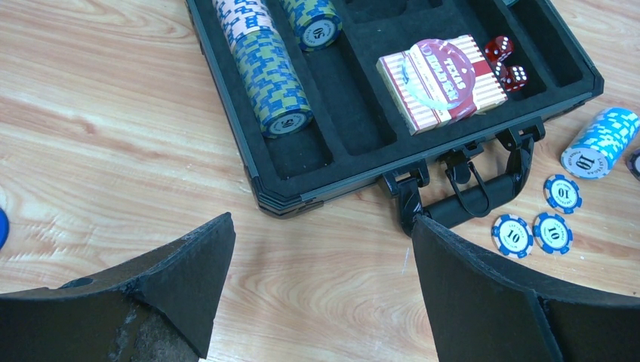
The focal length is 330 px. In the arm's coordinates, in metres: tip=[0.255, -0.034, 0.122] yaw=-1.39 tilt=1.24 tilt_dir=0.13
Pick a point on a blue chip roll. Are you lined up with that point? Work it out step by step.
Blue chip roll: at (600, 144)
Spot straight below the gripper: (300, 255)
Gap right in the picture ≈ 0.267 m
Gap up in the picture ≈ 0.103 m
Picture right, in the arm's axes = (cos(yaw), sin(yaw)) = (cos(-1.39), sin(-1.39)) = (0.180, -0.984)
Picture up, in the arm's axes = (-sin(yaw), cos(yaw)) = (0.984, 0.180)
Move = gap right · picture right + gap up · picture up = 0.267 · (0.180, -0.984) + 0.103 · (0.984, 0.180) = (0.149, -0.244) m
Target = tip + move = (0.255, -0.034) + (0.149, -0.244) = (0.404, -0.278) m
Length of the move = √(0.149² + (-0.244)²) = 0.286 m
Lined up (within 0.02 m)? 0.286 ≥ 0.02, so no
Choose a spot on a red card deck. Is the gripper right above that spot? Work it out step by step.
Red card deck: at (441, 82)
Spot straight below the gripper: (300, 255)
Gap right in the picture ≈ 0.097 m
Gap up in the picture ≈ 0.124 m
Picture right, in the arm's axes = (cos(yaw), sin(yaw)) = (cos(-1.39), sin(-1.39)) = (0.180, -0.984)
Picture up, in the arm's axes = (-sin(yaw), cos(yaw)) = (0.984, 0.180)
Move = gap right · picture right + gap up · picture up = 0.097 · (0.180, -0.984) + 0.124 · (0.984, 0.180) = (0.139, -0.073) m
Target = tip + move = (0.255, -0.034) + (0.139, -0.073) = (0.394, -0.107) m
Length of the move = √(0.139² + (-0.073)²) = 0.157 m
Lined up (within 0.02 m)? 0.157 ≥ 0.02, so no
